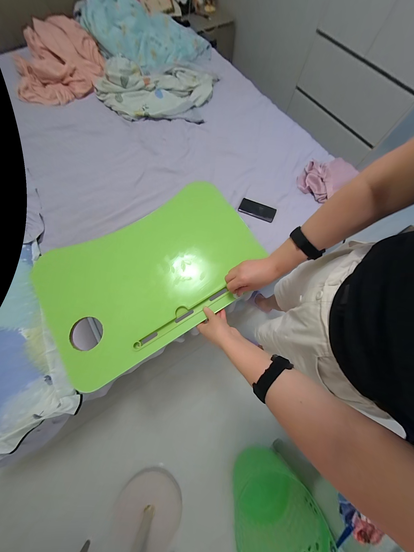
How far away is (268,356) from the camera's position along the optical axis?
0.326m

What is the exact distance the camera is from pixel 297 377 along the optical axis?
282 mm

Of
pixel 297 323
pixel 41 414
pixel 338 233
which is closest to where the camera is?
pixel 338 233

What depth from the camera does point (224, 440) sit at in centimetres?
113.7

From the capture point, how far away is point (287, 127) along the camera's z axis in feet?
3.190

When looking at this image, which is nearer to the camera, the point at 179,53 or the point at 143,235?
the point at 143,235

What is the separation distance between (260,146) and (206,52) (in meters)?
0.740

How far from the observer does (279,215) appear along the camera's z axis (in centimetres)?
82.0

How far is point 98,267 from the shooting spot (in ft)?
1.608

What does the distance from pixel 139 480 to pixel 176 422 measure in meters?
0.287

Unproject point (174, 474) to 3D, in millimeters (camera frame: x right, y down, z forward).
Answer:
(-176, 1070, 972)

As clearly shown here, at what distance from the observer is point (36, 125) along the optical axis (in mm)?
929

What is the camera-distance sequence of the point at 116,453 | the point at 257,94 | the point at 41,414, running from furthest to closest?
1. the point at 257,94
2. the point at 116,453
3. the point at 41,414

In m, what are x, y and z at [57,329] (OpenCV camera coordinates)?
(-0.362, 0.130, 0.436)

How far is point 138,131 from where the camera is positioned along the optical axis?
93.3 centimetres

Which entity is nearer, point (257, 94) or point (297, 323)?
point (297, 323)

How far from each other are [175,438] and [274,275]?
122.5 centimetres

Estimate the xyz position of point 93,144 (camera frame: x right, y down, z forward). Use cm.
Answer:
(-57.5, -66.8, 91.6)

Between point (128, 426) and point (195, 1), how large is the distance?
2980 millimetres

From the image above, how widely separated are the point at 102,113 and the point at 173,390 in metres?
1.691

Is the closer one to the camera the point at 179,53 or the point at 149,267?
the point at 149,267

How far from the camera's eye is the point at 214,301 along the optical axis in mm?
485

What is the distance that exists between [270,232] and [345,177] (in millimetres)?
441
